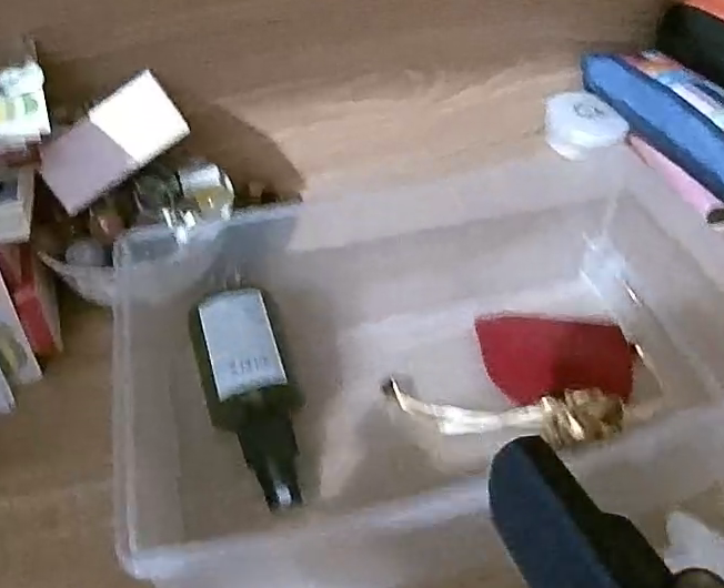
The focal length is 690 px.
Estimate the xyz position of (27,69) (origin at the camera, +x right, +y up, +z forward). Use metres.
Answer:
(-0.145, 0.100, 0.262)

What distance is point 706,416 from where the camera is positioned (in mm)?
208

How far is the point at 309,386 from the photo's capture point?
313 millimetres

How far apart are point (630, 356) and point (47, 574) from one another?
277mm

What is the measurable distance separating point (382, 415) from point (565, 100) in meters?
0.29

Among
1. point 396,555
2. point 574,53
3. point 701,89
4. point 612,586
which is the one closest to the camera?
point 612,586

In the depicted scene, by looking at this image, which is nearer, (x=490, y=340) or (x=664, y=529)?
(x=664, y=529)

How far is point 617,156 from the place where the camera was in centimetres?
32.8

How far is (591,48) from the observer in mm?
469

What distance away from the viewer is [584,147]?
45.0 centimetres

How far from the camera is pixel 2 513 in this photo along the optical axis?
25.3cm

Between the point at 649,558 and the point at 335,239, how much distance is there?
0.24 m

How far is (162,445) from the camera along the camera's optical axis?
245 mm

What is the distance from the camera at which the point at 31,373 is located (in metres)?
0.31

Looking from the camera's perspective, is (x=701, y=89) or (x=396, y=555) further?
(x=701, y=89)

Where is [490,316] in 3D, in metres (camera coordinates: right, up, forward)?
(0.066, -0.012, 0.343)

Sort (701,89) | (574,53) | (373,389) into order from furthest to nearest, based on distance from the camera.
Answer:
(574,53)
(701,89)
(373,389)

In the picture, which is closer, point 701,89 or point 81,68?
point 81,68

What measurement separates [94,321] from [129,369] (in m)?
0.14

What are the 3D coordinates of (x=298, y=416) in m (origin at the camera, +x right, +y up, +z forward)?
(-0.027, -0.054, 0.299)

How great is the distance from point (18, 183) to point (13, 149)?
0.107ft

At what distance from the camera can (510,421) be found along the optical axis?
0.950ft

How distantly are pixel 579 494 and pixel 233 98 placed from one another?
33.6cm
